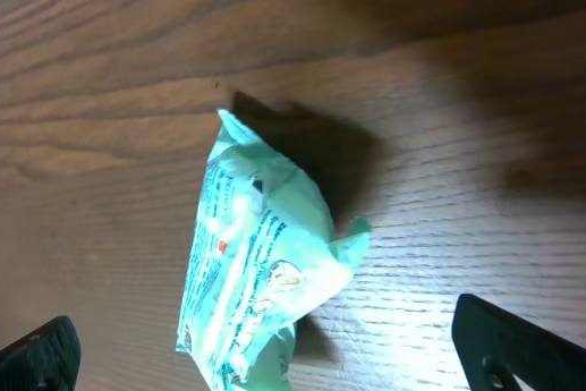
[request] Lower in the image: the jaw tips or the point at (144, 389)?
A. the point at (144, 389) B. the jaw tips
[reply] A.
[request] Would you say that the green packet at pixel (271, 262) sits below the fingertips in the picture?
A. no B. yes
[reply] A.
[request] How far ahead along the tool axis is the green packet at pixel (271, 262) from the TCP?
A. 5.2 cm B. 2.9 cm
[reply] B.
